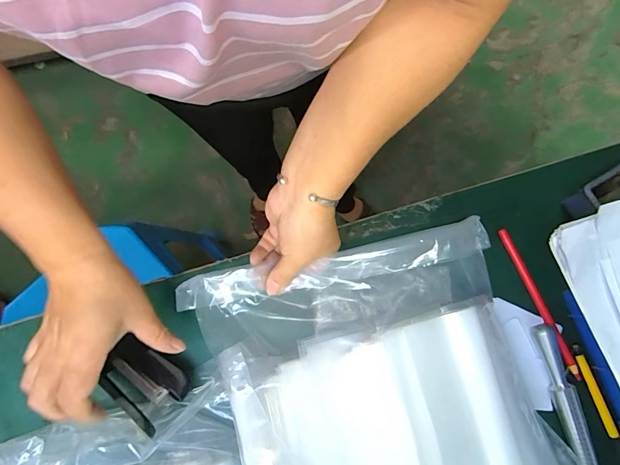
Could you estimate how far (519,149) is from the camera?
1139 mm

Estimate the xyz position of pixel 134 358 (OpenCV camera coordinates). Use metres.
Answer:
(-0.172, 0.125, 0.384)

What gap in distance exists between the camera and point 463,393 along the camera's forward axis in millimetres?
300

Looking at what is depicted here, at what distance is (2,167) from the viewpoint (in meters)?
0.279

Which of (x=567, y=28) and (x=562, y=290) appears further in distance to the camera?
(x=567, y=28)

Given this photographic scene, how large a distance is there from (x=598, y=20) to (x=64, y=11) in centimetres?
169.4

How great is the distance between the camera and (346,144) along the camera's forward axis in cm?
28.8

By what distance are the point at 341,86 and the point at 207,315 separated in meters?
0.242

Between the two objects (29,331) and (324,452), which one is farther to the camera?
(29,331)

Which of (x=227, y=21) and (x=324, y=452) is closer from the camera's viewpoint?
(x=227, y=21)

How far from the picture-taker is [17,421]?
0.407m

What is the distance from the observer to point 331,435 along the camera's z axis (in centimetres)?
31.8

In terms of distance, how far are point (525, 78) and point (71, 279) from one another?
147.8 cm

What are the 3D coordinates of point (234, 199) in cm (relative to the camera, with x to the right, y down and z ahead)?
(-22.6, -10.1, 115.5)

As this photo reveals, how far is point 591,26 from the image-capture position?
123.1cm

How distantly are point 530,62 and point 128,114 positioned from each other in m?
1.407

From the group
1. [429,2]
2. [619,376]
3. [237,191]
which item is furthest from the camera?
[237,191]

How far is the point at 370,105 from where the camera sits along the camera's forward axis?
0.889ft

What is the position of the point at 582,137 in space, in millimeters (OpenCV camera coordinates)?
(984, -343, 1250)

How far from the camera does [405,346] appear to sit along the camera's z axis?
0.309 metres

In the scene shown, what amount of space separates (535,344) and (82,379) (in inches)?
16.06

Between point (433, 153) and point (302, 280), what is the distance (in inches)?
39.35

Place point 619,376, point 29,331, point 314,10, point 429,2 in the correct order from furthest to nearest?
point 29,331 > point 619,376 > point 429,2 > point 314,10
